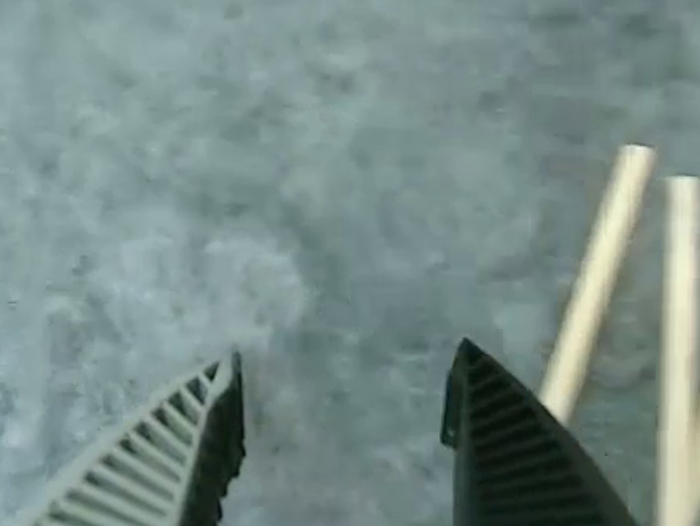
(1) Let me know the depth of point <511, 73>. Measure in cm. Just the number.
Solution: 15.8
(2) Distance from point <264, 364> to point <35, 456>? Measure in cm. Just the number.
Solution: 5.6
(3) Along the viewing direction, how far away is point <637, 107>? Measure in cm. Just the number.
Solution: 15.8
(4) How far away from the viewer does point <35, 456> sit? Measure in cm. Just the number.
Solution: 15.8
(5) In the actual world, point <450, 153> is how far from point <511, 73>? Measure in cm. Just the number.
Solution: 2.1
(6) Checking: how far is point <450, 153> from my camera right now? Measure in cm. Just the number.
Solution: 15.8
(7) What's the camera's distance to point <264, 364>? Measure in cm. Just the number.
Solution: 15.6
